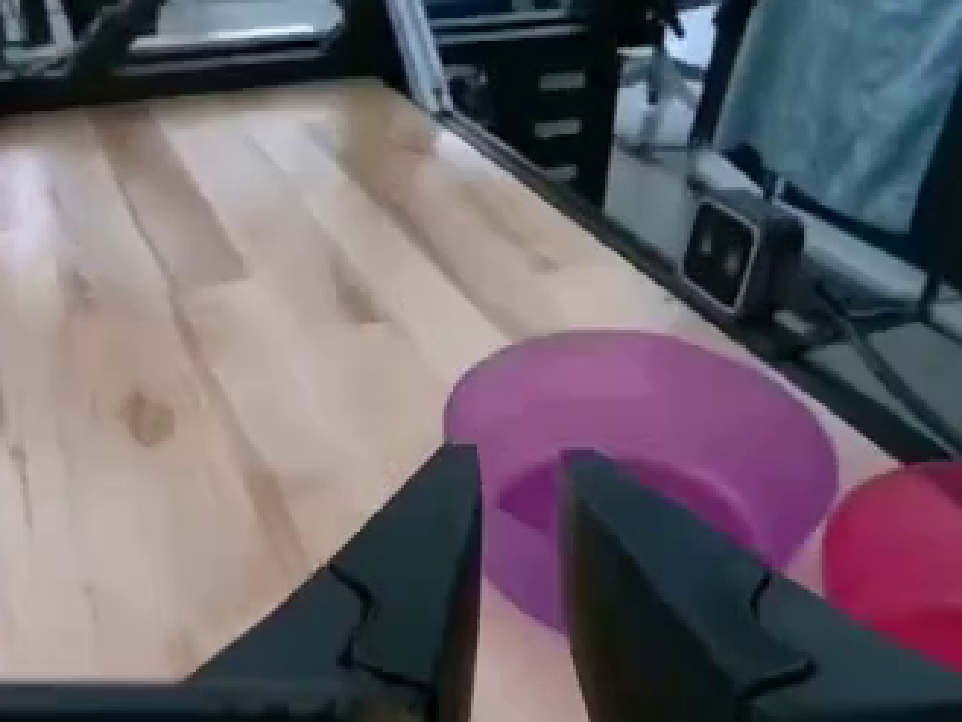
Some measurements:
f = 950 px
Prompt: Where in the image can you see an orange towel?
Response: No orange towel in view, so I can't say.

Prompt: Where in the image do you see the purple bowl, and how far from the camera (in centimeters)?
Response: (633, 439), 35.0 centimetres

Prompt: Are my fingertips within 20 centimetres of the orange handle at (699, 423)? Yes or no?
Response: I don't see an orange handle.

